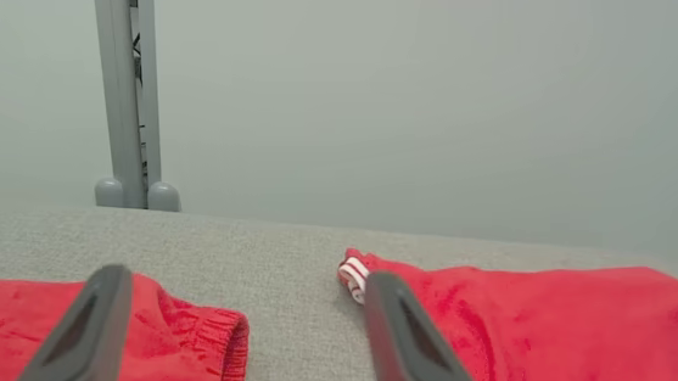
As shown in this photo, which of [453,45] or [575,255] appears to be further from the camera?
[453,45]

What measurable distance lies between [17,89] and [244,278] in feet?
1.675

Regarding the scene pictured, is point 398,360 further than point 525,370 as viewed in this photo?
No

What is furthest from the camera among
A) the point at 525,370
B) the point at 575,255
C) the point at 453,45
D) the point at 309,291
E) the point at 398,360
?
the point at 453,45

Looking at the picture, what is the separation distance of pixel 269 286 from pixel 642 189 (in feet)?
1.837

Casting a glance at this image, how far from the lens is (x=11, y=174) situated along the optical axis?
755mm

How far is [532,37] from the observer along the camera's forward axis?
2.231 ft

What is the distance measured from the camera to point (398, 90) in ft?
2.317

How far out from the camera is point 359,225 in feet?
2.576

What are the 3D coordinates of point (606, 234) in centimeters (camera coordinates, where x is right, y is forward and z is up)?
(32.4, 78.3, -5.6)

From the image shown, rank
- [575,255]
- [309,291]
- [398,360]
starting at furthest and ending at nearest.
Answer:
[575,255] > [309,291] > [398,360]

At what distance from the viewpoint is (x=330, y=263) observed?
398 mm

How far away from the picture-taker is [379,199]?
76.9 centimetres

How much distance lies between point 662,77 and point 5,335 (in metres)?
0.692

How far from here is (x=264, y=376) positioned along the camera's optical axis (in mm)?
283

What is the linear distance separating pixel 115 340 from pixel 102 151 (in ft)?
2.328

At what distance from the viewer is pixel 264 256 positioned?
398mm

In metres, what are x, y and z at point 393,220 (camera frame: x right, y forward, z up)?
(0.067, 0.781, -0.040)

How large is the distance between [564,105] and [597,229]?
0.561ft

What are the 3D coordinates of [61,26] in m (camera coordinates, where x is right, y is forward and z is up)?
(-0.318, 0.673, 0.190)

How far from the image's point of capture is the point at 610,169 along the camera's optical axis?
744 mm

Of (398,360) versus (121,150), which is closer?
(398,360)

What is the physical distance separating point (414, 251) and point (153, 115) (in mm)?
418
